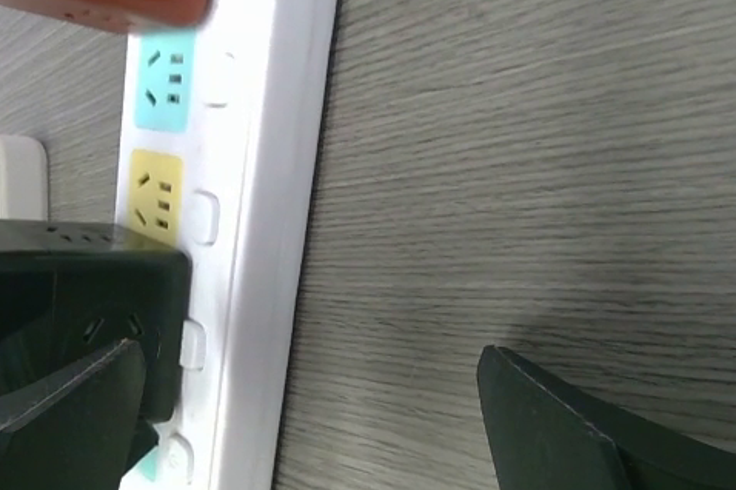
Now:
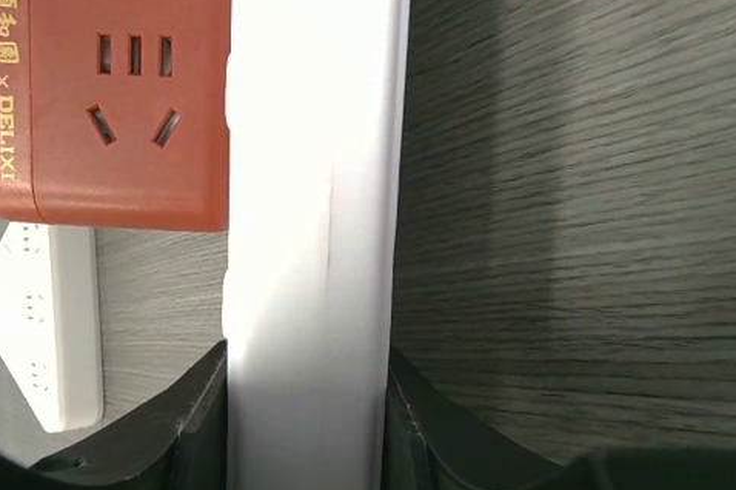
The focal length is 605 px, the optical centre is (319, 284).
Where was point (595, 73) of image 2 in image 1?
[616, 122]
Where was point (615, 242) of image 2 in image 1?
[619, 283]
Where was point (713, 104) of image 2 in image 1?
[727, 170]
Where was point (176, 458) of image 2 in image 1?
on the gripper
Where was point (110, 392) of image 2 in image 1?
hidden
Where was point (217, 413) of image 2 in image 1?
on the gripper
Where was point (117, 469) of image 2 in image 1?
on the gripper
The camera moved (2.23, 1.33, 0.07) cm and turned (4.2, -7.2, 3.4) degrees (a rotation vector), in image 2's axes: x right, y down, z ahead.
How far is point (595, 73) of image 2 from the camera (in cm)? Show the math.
Same point in image 1: (616, 122)
Lens distortion: small
Corrected for the turn = (616, 122) rotated by (-4.2, 7.2, -3.4) degrees = (701, 138)
Disparity in x = 701 - 595 = 106 px
Pixels from centre = 701 - 319 = 382 px
Depth = (focal length * move right - pixels from centre * move ahead) / disparity = (605 * 2.23 - 382 * 0.07) / 106 = (1349.15 - 26.74) / 106 = 1322.41 / 106 = 12.5 cm
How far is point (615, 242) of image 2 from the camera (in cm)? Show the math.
Same point in image 1: (619, 283)
Lens distortion: small
Corrected for the turn = (619, 283) rotated by (-4.2, 7.2, -3.4) degrees = (722, 307)
Disparity in x = 722 - 615 = 107 px
Pixels from centre = 722 - 319 = 403 px
Depth = (focal length * move right - pixels from centre * move ahead) / disparity = (605 * 2.23 - 403 * 0.07) / 107 = (1349.15 - 28.21) / 107 = 1320.94 / 107 = 12.3 cm
